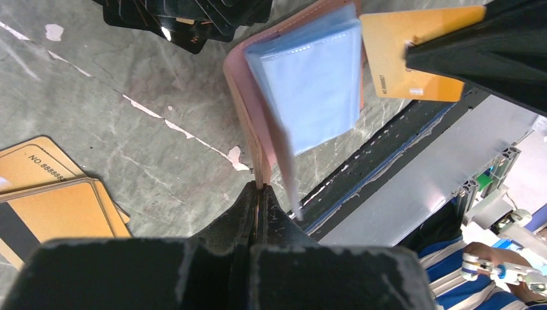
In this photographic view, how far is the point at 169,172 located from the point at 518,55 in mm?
202

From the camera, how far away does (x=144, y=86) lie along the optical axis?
146mm

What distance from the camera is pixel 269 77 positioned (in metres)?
0.155

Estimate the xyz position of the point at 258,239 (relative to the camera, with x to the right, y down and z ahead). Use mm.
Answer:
(-4, 23, 78)

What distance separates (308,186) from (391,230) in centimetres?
40.1

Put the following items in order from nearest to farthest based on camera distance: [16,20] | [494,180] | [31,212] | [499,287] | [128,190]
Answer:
[16,20] < [31,212] < [128,190] < [494,180] < [499,287]

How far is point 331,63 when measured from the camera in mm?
159

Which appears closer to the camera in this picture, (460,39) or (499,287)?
(460,39)

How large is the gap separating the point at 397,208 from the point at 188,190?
0.435 meters

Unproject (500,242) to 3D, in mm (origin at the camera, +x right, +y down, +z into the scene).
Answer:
(771, 290, 931)

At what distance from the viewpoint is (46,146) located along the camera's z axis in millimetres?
139

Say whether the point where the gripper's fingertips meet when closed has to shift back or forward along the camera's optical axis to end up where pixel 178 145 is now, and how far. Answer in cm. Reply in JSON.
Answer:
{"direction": "forward", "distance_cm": 3.2}

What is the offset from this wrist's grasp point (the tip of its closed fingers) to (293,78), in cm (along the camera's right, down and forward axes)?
(1.8, -6.2, 1.1)

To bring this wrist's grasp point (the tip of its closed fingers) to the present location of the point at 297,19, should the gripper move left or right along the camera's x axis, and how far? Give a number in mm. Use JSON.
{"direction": "right", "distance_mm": 21}

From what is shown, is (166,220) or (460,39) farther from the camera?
(166,220)

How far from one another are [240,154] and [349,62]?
103 mm

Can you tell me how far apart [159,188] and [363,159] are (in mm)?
227

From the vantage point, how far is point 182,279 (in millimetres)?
32

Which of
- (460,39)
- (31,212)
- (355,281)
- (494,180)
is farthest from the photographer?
(494,180)

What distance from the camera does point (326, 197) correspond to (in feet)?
1.107

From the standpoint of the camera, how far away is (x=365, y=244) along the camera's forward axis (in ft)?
1.866

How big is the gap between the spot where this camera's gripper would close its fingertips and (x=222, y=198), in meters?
0.101

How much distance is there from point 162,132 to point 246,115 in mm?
52

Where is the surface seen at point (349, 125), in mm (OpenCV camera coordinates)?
(56, -23, 204)

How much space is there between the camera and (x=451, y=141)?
42.9 cm

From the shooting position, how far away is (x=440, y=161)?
46.8 cm

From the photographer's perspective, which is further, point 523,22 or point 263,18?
point 263,18
